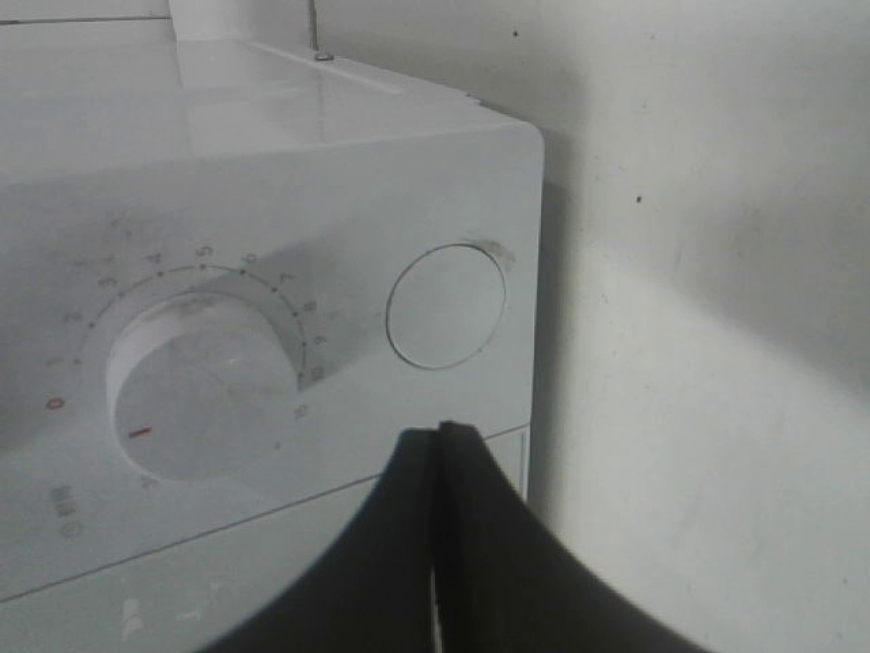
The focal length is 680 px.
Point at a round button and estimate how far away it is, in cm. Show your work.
Pixel: (447, 306)
Edges: (394, 349), (498, 264)
Size in the image = √((498 - 394)² + (349 - 264)²) = 134 px
True size ≈ 3.5 cm
Distance from the camera = focal length × true size / size in the image = 680 × 3.5 / 134 = 17.8 cm
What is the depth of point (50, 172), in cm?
12.8
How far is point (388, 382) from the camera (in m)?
0.178
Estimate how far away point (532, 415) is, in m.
0.240
